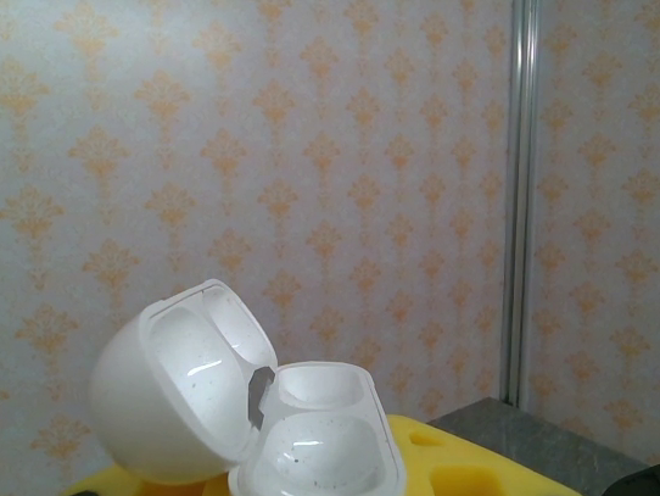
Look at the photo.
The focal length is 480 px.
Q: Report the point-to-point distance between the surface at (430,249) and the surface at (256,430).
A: 0.757 m
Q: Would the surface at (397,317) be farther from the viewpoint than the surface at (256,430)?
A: yes
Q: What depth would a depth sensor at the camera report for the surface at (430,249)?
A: 0.805 m
